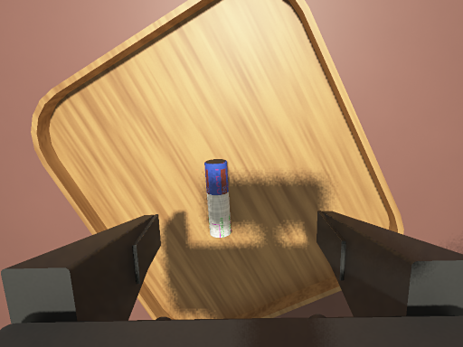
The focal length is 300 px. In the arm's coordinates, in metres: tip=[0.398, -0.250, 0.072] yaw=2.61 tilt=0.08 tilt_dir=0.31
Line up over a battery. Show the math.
Battery: pixel (218, 197)
Going straight down, the gripper lands at: (241, 188)
Offset right in the image ≈ -0.014 m
Offset up in the image ≈ -0.001 m
Image right, in the arm's axes = (cos(yaw), sin(yaw)) = (cos(2.61), sin(2.61)) = (-0.862, 0.507)
Image up, in the arm's axes = (-sin(yaw), cos(yaw)) = (-0.507, -0.862)
Move = offset right × image right + offset up × image up = -0.014 × (-0.862, 0.507) + (-0.001) × (-0.507, -0.862) = (0.013, -0.006) m
Goal = tip + move = (0.398, -0.250) + (0.013, -0.006) = (0.411, -0.256) m
Distance to move = √(0.013² + (-0.006)²) = 0.014 m
Lined up already (within 0.02 m)? 0.014 < 0.02, so yes
